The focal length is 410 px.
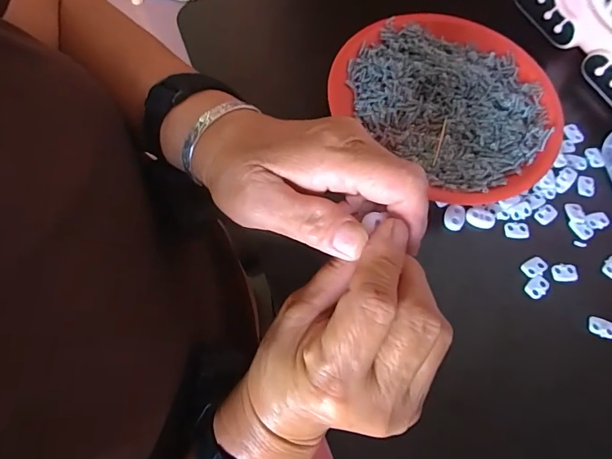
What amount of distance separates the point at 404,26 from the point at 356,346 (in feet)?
1.098

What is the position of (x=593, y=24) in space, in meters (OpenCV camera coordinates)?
(0.268, -0.191, 0.400)

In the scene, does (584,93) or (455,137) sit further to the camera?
(584,93)

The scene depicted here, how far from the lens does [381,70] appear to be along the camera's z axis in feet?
1.236

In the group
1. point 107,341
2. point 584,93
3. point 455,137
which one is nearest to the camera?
point 107,341

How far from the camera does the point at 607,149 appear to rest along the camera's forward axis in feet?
1.233

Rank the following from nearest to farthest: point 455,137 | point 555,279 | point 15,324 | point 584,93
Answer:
point 15,324 → point 555,279 → point 455,137 → point 584,93

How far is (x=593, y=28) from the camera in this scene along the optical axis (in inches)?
15.79

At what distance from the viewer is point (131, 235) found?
0.738 ft

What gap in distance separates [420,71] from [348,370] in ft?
0.990

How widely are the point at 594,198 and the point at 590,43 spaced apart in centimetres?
15.8

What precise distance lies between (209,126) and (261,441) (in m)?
0.175

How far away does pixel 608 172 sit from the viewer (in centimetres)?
37.4

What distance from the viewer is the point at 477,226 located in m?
0.339

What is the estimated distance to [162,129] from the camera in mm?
242

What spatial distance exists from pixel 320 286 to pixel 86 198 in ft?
0.409

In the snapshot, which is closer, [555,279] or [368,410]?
[368,410]

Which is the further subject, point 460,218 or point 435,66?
point 435,66

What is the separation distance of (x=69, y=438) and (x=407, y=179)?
17.5cm

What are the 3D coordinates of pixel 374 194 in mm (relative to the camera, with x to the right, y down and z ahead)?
(31, -16, 188)

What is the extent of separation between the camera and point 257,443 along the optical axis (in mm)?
225

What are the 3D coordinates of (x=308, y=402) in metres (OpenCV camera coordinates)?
(0.001, 0.072, 0.172)

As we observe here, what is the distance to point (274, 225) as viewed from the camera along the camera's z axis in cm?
19.0
